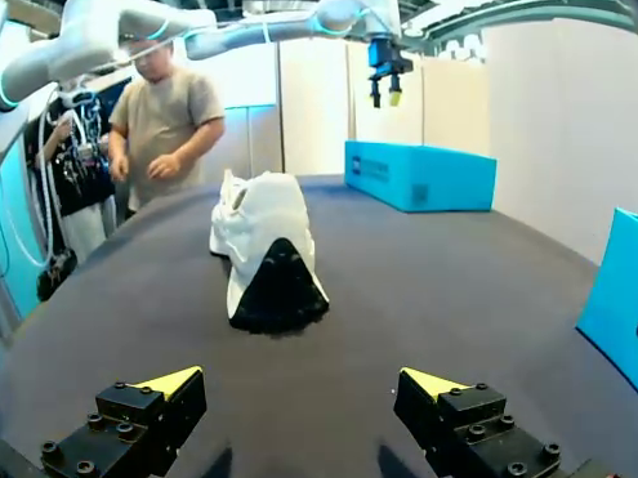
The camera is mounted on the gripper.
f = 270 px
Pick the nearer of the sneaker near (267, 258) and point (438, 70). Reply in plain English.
That's the sneaker near (267, 258).
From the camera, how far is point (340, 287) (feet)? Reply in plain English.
I'd estimate 0.9 feet.
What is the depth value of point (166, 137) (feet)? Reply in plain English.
Approximately 2.8 feet.
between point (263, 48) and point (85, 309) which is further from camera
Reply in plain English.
Point (263, 48) is further away.
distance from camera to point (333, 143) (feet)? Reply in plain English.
Close to 7.2 feet.
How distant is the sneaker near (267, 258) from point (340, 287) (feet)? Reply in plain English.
They're about 0.4 feet apart.
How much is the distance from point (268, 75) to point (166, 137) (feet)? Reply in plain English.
3.8 feet or so.
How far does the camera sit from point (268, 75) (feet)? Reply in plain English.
That's 5.5 feet.
